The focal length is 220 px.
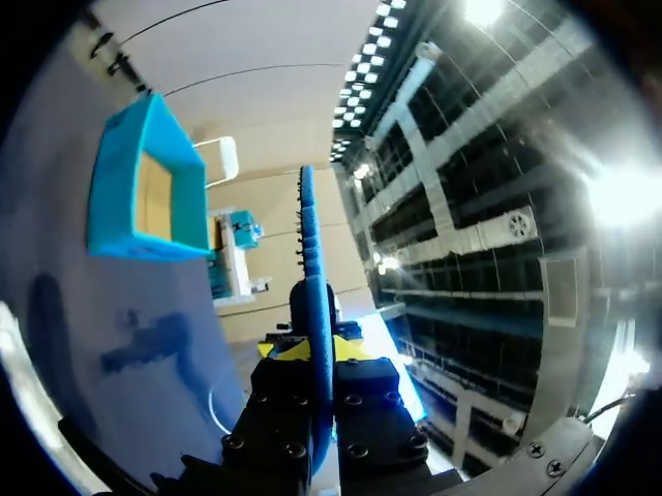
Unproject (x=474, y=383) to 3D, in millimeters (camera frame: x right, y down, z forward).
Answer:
(3452, 3102, 3649)

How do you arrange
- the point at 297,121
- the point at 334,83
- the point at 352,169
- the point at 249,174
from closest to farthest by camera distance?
1. the point at 334,83
2. the point at 297,121
3. the point at 249,174
4. the point at 352,169

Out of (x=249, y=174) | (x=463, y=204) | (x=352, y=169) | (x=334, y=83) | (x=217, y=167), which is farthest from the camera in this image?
(x=352, y=169)

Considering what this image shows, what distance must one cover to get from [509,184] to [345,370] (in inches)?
167.23

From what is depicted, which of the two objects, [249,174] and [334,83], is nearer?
[334,83]

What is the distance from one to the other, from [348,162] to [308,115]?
5223 millimetres

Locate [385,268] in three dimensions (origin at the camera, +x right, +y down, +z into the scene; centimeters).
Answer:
(172.2, 45.0, 653.6)

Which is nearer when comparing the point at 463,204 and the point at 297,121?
the point at 297,121

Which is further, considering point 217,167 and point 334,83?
point 217,167

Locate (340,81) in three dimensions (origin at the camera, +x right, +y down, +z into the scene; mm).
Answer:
(113, -1646, 1611)

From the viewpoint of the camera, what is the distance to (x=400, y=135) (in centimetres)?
481.2

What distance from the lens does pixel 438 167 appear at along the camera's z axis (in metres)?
3.962

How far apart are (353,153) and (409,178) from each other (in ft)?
8.152

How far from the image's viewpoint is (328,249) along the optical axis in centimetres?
240.3

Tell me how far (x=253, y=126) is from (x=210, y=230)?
1290 mm

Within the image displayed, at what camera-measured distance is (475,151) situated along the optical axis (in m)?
3.127

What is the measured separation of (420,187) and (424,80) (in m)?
2.641

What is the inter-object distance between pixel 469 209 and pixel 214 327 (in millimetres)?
4516

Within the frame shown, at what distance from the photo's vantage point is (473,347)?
3822 millimetres

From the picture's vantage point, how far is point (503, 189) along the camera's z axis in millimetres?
2830

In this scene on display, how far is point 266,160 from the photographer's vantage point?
2600 millimetres

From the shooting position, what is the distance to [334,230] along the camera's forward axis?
2493mm

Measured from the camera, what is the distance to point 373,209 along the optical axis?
6465 millimetres
